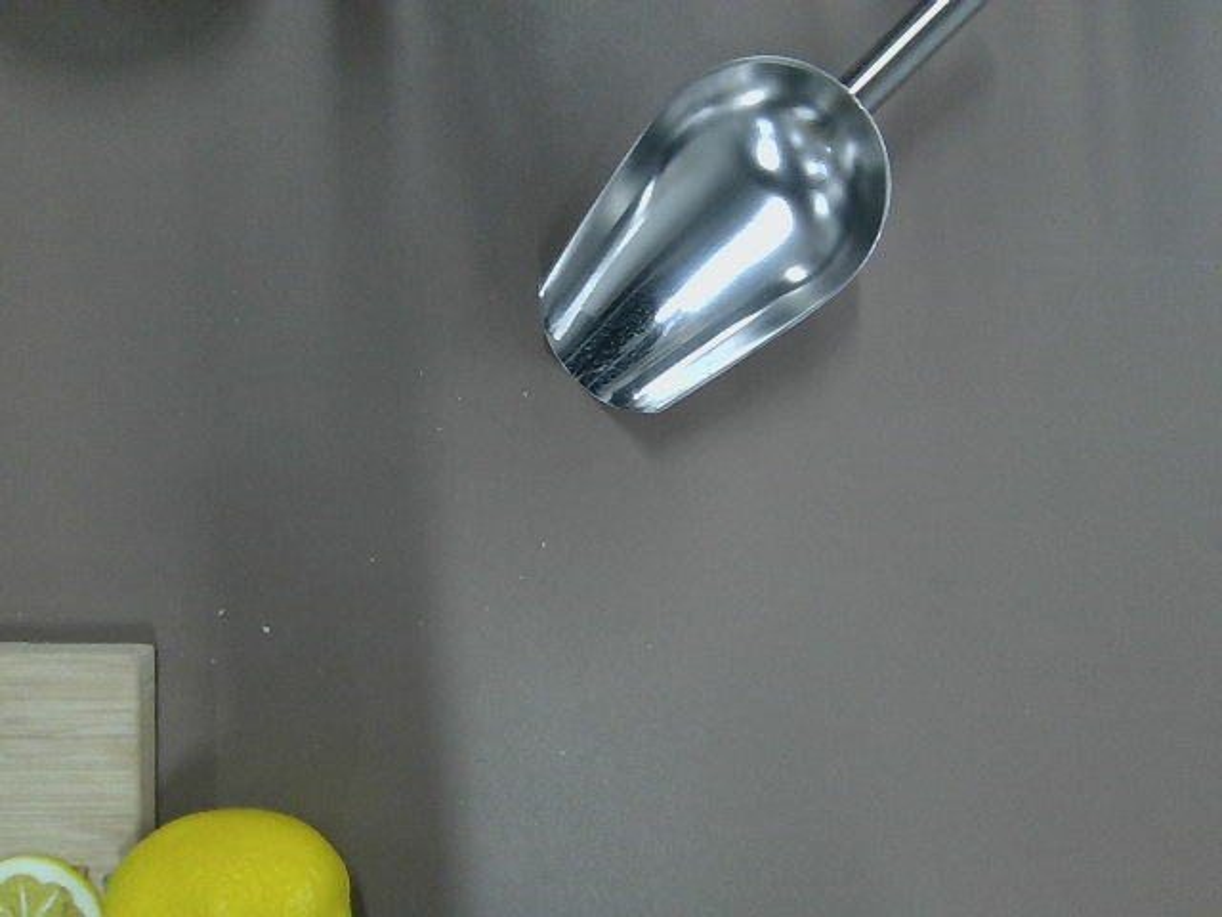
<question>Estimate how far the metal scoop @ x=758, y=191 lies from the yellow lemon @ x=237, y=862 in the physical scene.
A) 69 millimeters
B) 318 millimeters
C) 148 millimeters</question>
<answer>B) 318 millimeters</answer>
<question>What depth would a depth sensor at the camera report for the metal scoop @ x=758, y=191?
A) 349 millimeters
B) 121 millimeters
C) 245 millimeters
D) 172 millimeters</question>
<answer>A) 349 millimeters</answer>
